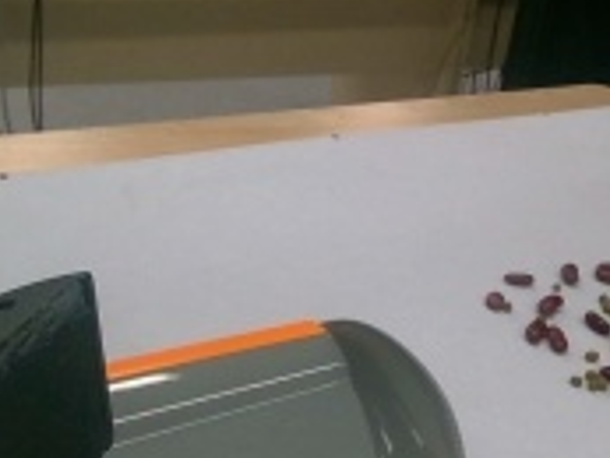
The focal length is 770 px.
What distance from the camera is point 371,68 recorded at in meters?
1.84

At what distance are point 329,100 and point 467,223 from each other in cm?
144.8

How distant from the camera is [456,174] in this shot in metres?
0.47

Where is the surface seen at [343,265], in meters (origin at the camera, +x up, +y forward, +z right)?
(-0.018, 0.360, 0.019)

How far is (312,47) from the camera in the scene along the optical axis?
1761mm

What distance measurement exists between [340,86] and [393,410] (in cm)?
162.8

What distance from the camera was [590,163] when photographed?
51.4 cm

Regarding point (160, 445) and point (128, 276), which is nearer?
point (160, 445)

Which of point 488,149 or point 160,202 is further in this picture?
point 488,149

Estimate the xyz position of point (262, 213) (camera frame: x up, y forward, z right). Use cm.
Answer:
(0.8, 40.0, -2.0)

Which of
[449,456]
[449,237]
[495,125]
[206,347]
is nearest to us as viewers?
[449,456]

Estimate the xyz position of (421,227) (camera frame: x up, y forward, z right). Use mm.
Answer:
(1, 402, 62)

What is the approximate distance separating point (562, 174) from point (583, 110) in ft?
0.53

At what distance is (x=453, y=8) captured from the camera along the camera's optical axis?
1.84m

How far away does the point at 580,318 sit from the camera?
335mm

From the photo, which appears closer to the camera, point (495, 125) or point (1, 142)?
point (1, 142)

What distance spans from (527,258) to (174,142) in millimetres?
250

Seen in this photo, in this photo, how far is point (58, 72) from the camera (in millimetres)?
1573

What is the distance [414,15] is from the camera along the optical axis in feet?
5.96

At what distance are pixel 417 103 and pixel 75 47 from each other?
3.553ft

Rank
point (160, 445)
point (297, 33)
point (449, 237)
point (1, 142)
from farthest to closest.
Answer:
1. point (297, 33)
2. point (1, 142)
3. point (449, 237)
4. point (160, 445)

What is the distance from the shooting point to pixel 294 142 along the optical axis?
0.49 meters

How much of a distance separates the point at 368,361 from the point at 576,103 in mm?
513
